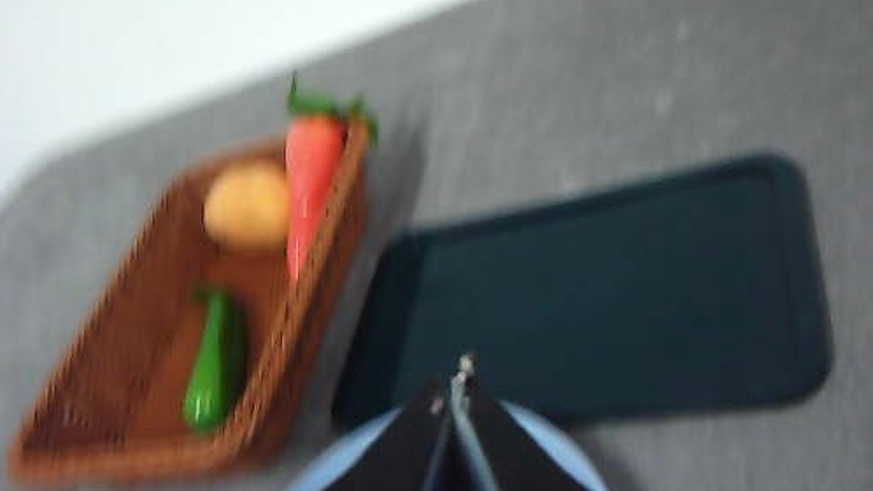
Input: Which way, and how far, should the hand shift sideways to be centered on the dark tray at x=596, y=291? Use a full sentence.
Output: Measured left/right from the fingertips, the dark tray at x=596, y=291 sits 7.7cm to the right.
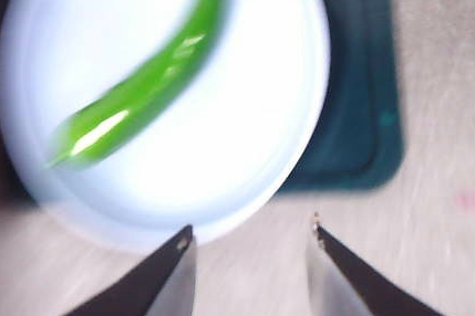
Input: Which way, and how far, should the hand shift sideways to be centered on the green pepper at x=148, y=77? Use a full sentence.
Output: Measured left/right from the fingertips, the green pepper at x=148, y=77 sits 5.5cm to the left.
